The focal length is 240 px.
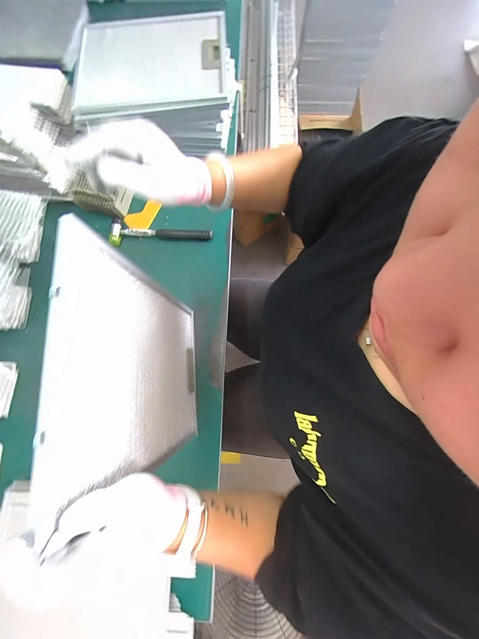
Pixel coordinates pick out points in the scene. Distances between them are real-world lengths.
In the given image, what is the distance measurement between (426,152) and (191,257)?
47.8cm

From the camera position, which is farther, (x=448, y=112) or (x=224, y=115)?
(x=448, y=112)

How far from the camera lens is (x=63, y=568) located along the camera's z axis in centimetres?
15.8

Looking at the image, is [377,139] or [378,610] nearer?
[378,610]

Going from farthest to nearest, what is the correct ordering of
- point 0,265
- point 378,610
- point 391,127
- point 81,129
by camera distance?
1. point 81,129
2. point 0,265
3. point 391,127
4. point 378,610

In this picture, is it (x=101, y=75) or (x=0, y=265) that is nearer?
(x=0, y=265)

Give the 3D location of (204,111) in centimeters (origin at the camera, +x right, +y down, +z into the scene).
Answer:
(-7.7, -45.8, 53.7)

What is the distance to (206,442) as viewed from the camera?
1.718ft

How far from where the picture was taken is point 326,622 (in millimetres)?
222

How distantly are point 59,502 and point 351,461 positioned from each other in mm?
241

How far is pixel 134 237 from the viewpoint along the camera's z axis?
58.9cm

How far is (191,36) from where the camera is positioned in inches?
21.52

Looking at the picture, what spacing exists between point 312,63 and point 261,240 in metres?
0.83

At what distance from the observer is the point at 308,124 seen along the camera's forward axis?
1056 mm

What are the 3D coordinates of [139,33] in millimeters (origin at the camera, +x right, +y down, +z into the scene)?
(-235, -673, 575)

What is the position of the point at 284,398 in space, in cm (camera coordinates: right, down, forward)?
(5.6, 9.7, 30.2)

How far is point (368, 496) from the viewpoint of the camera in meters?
0.21

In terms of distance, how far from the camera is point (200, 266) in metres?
0.61

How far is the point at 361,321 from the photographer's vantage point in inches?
9.23

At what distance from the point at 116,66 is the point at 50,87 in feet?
0.70

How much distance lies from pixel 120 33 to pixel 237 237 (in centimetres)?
80.3

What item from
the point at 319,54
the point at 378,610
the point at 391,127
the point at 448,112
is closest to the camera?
the point at 378,610

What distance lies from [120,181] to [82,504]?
0.29 metres
